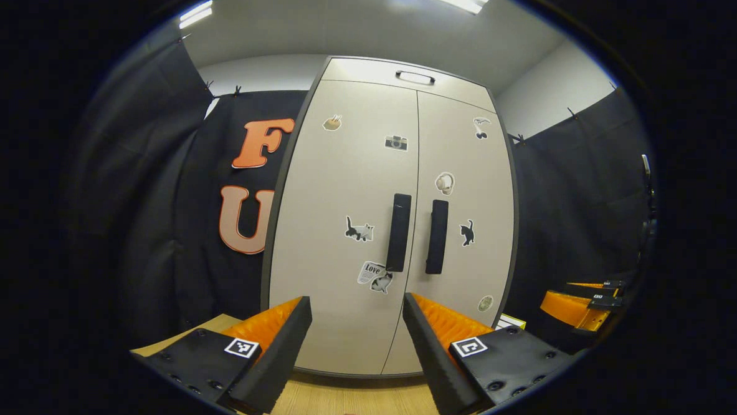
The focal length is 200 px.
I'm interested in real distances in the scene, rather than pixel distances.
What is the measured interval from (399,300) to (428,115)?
463 millimetres

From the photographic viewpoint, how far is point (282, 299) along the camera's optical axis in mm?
324

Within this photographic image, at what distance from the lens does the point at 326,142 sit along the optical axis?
1.249 feet

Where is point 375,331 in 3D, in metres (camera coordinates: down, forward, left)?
(0.285, 0.334, -0.020)

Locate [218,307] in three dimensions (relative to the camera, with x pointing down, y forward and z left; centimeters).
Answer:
(60.9, 70.3, 77.9)

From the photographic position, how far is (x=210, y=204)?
738mm

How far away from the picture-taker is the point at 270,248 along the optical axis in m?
0.34

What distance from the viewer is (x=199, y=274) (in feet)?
2.23

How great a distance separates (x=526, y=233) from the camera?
0.54 meters

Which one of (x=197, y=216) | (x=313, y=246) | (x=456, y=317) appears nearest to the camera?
(x=456, y=317)

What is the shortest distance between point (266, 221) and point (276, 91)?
0.82 metres

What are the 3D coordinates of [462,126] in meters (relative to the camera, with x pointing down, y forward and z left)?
(-0.225, 0.416, -0.235)

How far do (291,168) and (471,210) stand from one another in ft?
1.26

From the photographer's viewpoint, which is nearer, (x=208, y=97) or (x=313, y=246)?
(x=313, y=246)

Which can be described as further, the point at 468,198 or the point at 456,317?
the point at 468,198

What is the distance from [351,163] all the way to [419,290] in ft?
1.02

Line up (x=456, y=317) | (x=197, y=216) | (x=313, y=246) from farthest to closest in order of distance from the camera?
(x=197, y=216)
(x=313, y=246)
(x=456, y=317)

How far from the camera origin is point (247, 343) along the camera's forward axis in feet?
0.20

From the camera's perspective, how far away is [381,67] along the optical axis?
0.44 meters

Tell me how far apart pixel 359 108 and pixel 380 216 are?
0.28 m

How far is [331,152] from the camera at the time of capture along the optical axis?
0.38 m

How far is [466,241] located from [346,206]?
0.26m
